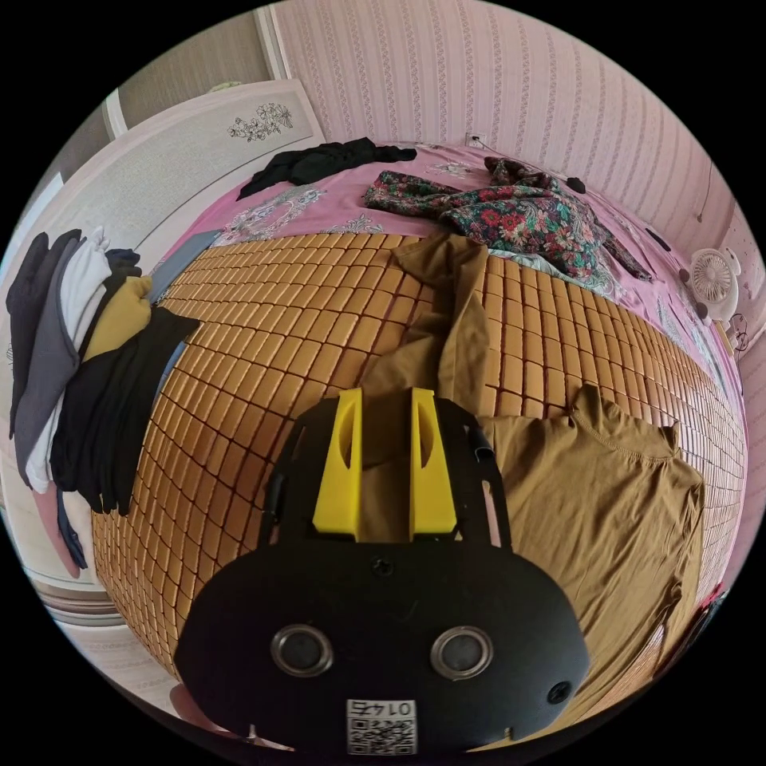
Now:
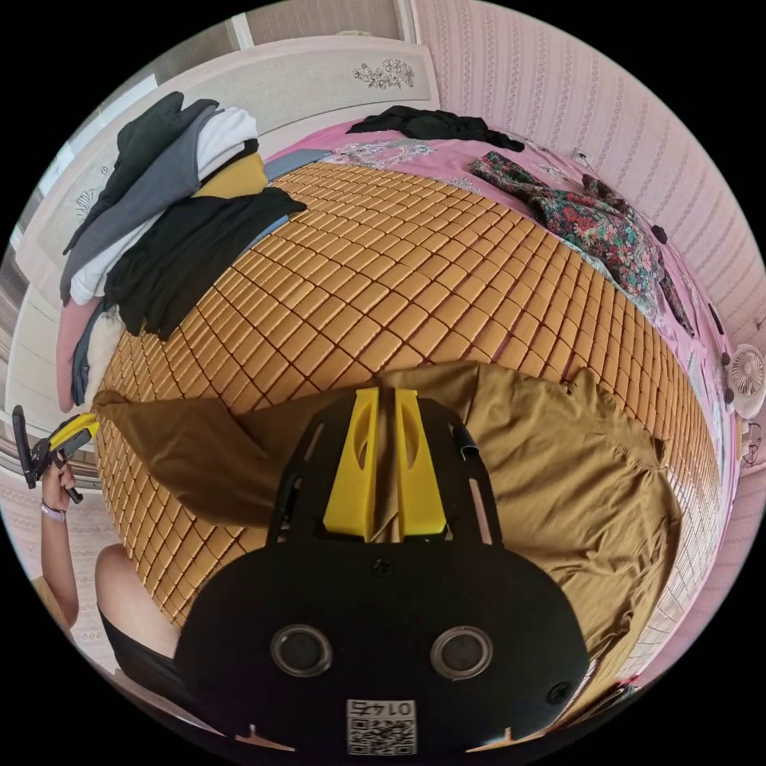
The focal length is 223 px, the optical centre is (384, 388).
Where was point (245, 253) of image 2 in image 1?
[157, 401]
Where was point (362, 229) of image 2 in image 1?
[259, 338]
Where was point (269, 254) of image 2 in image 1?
[177, 399]
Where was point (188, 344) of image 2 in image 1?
[146, 518]
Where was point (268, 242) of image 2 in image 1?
[174, 380]
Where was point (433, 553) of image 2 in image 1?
on the gripper
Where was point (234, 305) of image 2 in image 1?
[167, 472]
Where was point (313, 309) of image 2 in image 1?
[237, 472]
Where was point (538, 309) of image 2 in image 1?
[490, 369]
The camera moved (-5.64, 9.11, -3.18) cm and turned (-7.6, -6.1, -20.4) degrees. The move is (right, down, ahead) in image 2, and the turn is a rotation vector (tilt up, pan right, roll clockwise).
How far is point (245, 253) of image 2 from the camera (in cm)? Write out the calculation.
Match in image 1: (157, 401)
Lens distortion: too large to triangulate
Depth by eye ≈ 27.9 cm
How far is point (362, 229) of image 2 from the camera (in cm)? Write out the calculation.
Match in image 1: (259, 338)
Lens distortion: too large to triangulate
Depth by eye ≈ 26.9 cm
